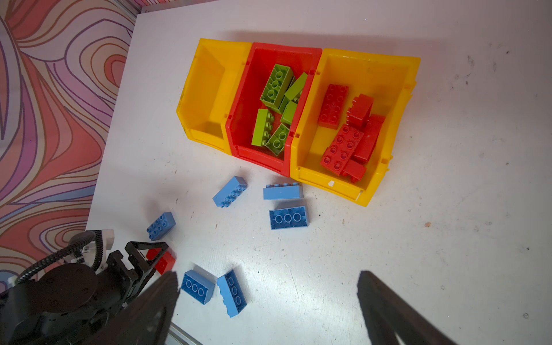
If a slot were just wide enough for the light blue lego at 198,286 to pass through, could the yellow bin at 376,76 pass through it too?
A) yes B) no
B)
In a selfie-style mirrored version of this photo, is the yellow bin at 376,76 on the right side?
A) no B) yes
A)
